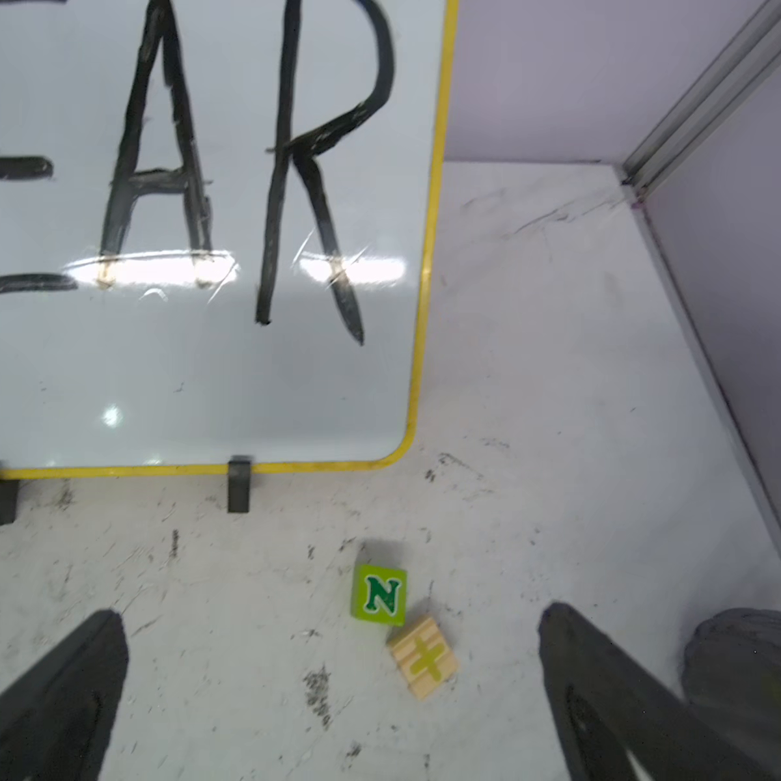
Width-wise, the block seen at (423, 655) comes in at 3.2cm.
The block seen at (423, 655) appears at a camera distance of 25.5cm.
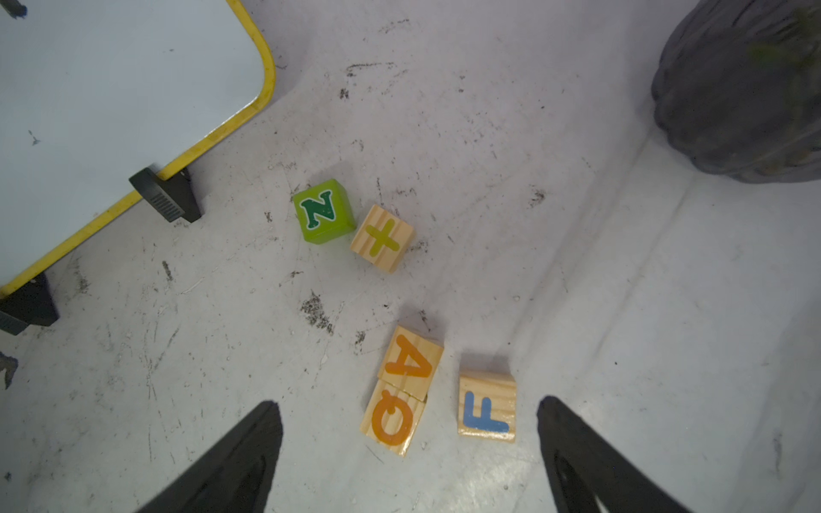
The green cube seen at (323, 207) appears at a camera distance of 17.5cm.
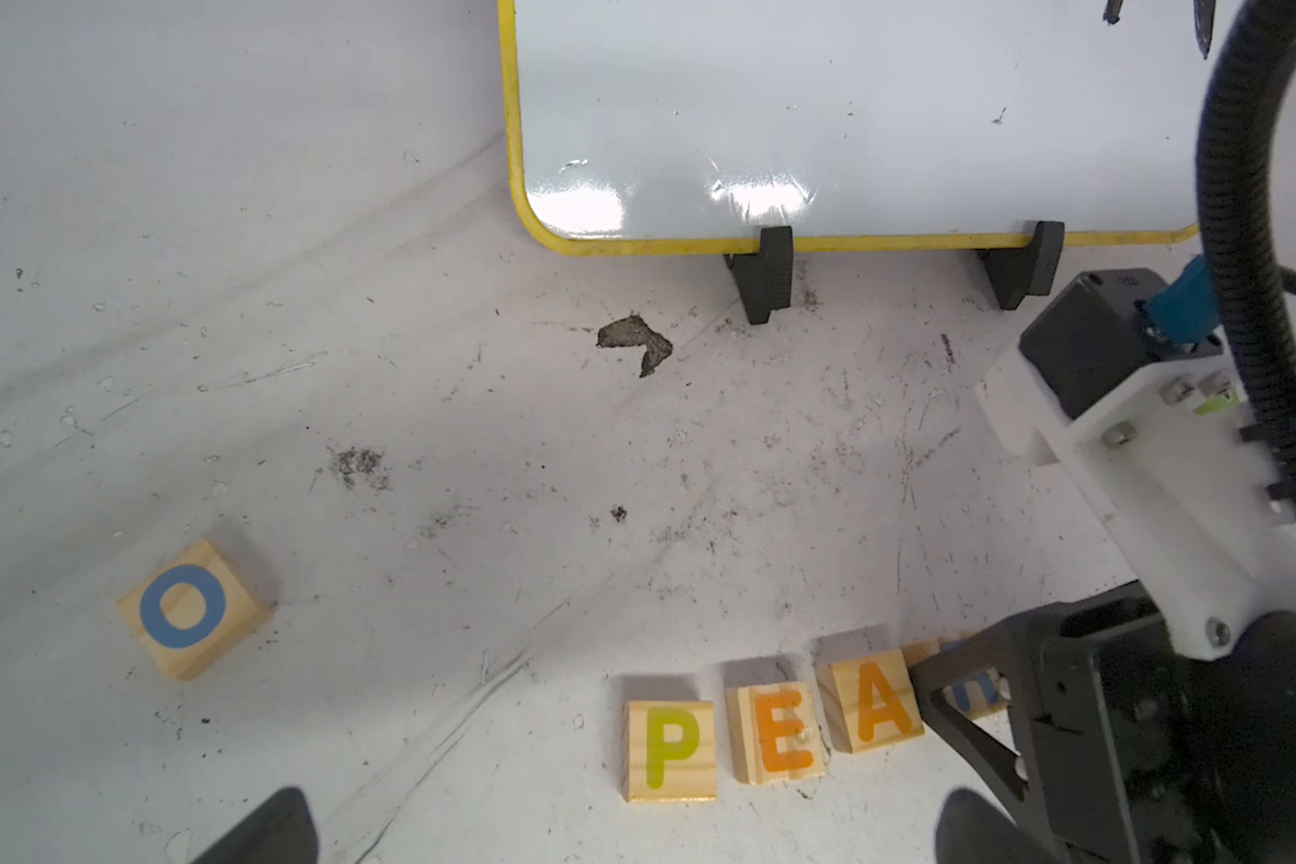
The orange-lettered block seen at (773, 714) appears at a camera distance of 21.8cm.
